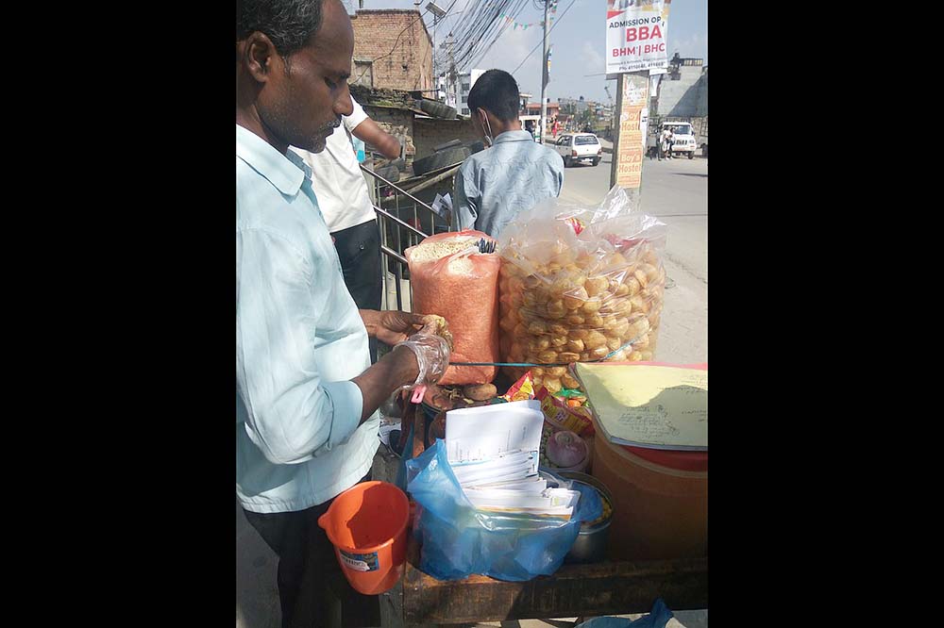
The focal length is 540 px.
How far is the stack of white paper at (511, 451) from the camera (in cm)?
110.5
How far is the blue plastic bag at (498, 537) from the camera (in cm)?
100.3
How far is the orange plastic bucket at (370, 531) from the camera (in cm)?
107.9
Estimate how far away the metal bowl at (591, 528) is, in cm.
107.0
